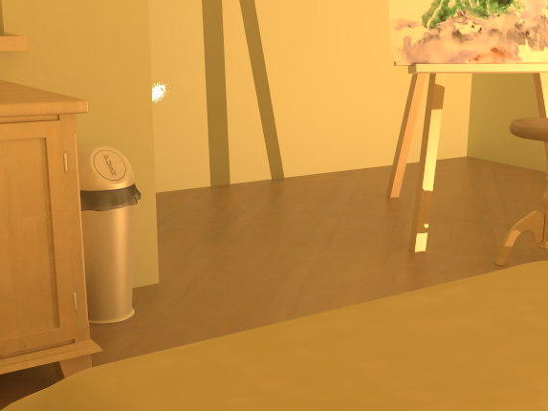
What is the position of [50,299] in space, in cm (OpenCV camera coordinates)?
(-53, 23, 206)

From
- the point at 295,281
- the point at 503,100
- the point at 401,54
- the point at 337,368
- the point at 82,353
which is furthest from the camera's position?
the point at 503,100

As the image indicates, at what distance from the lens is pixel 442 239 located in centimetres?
360

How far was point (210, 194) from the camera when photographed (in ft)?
14.7

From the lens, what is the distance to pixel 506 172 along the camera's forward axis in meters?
5.18

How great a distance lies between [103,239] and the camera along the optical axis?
254 centimetres

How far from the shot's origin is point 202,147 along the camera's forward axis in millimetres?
4607

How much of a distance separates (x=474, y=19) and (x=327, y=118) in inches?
67.9

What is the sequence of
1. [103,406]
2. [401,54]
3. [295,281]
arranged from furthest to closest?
[401,54] > [295,281] > [103,406]

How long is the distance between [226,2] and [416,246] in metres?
1.85

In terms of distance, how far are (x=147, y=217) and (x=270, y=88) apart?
2.01 m

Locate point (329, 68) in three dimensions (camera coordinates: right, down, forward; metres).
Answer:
(0.33, -0.80, 4.98)

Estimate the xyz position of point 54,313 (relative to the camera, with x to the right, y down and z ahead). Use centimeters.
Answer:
(-53, 26, 207)

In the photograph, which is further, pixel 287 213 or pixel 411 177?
pixel 411 177

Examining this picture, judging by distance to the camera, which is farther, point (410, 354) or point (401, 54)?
point (401, 54)

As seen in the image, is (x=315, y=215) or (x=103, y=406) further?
(x=315, y=215)

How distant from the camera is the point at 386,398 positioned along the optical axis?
1.13m

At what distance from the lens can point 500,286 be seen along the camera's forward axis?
63.2 inches

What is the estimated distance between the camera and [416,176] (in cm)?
502

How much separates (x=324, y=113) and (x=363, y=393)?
13.0ft

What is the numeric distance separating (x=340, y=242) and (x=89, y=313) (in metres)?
1.27

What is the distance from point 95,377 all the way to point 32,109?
0.91 metres

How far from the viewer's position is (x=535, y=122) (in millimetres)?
3194
